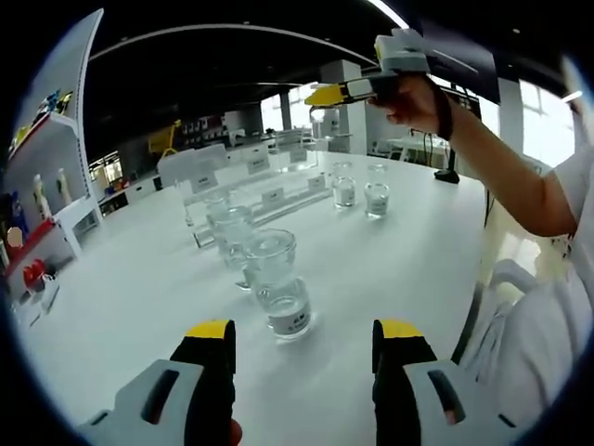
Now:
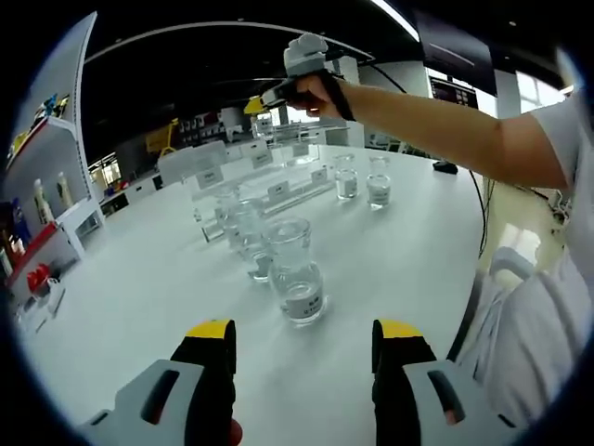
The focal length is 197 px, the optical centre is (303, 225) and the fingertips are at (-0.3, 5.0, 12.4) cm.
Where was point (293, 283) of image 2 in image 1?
[278, 298]
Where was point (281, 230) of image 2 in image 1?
[263, 243]
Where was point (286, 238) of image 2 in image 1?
[268, 252]
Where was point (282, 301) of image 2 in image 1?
[266, 316]
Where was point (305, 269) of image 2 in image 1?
[290, 284]
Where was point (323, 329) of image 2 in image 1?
[310, 346]
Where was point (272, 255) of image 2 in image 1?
[253, 270]
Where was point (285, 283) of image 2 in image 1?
[269, 299]
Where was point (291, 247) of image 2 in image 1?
[274, 262]
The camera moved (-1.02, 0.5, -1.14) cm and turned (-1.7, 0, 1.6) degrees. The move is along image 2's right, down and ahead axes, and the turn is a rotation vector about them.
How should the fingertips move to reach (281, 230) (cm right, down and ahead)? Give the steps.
Same point in image 1: (263, 243)
Lens distortion: small
Corrected for the turn = (263, 243) rotated by (1.7, 0, -1.6) degrees = (264, 238)
Disparity in x = 264 - 281 = -17 px
Pixels from centre = 264 - 303 = -39 px
Depth = (focal length * move right - pixels from centre * move ahead) / disparity = (197 * (-1.02) - (-39) * (-1.14)) / (-17) = (-200.94 - 44.46) / (-17) = -245.4 / (-17) = 14.4 cm
Right of the camera = (x - centre x) * depth / focal length = (281 - 303) * 14.4 / 197 = -1.6 cm
Down from the camera = (y - centre y) * depth / focal length = (230 - 225) * 14.4 / 197 = 0.4 cm
Offset = (right, down, depth) - fingertips = (-1.6, 0.4, 14.4) - (-0.3, 5.0, 12.4) = (-1.3, -4.6, 2.0) cm
Between the fingers? no
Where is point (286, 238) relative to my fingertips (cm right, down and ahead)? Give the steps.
Same point in image 1: (268, 252)
Lens distortion: small
Corrected for the turn = (268, 252) rotated by (1.7, 0, -1.6) degrees = (269, 247)
Disparity in x = 269 - 286 = -17 px
Pixels from centre = 269 - 303 = -34 px
Depth = (focal length * move right - pixels from centre * move ahead) / disparity = (197 * (-1.02) - (-34) * (-1.14)) / (-17) = (-200.94 - 38.76) / (-17) = -239.7 / (-17) = 14.1 cm
Right of the camera = (x - centre x) * depth / focal length = (286 - 303) * 14.1 / 197 = -1.2 cm
Down from the camera = (y - centre y) * depth / focal length = (238 - 225) * 14.1 / 197 = 0.9 cm
Offset = (right, down, depth) - fingertips = (-1.2, 0.9, 14.1) - (-0.3, 5.0, 12.4) = (-0.9, -4.1, 1.7) cm
Between the fingers? no
